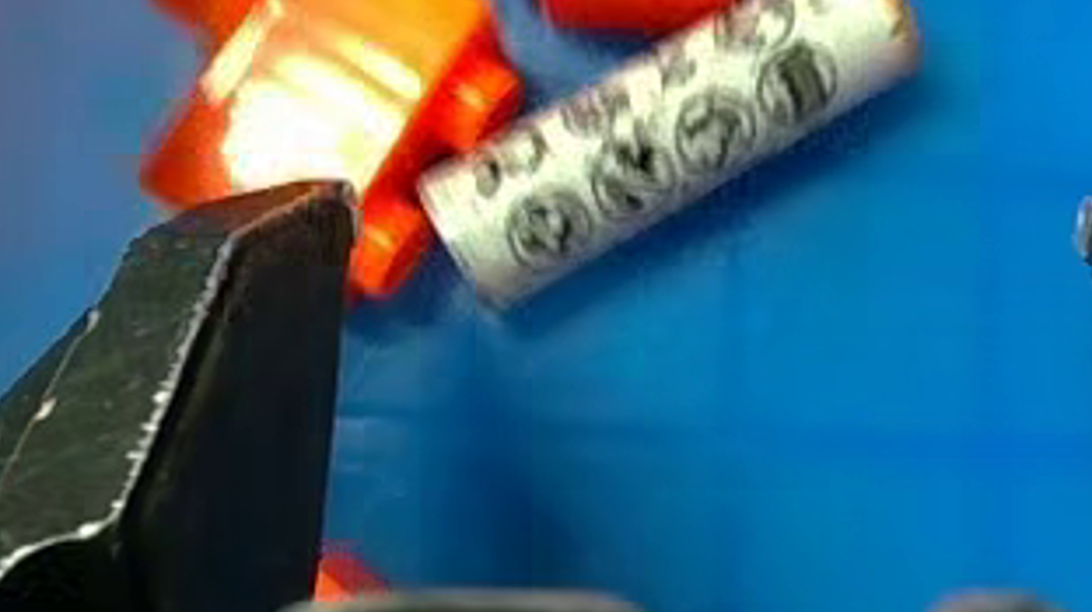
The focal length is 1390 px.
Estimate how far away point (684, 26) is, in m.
0.13
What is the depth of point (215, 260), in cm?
7.7
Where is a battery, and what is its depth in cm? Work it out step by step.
Pixel: (600, 166)
Edge pixels: (641, 60), (713, 189)
Span in the image = sqrt((713 - 641)^2 + (189 - 60)^2) = 148 px
Physical span: about 1.3 cm
Distance = focal length * physical span / span in the image = 1390 * 1.3 / 148 = 12.2 cm
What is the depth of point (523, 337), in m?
0.13
